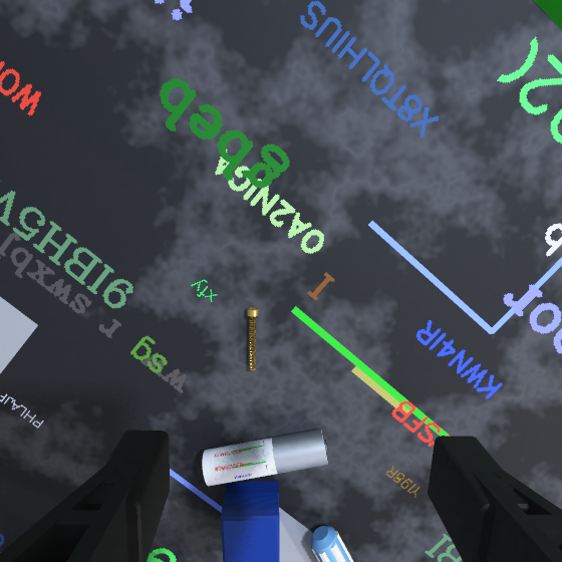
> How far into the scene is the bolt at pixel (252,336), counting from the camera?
Close to 0.214 metres.
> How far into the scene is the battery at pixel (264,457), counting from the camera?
Close to 0.214 metres.
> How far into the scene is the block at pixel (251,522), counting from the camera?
Close to 0.207 metres.
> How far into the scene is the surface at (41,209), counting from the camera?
Close to 0.207 metres.
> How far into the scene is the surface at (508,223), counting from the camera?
Close to 0.209 metres.
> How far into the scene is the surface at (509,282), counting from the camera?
Close to 0.214 metres.
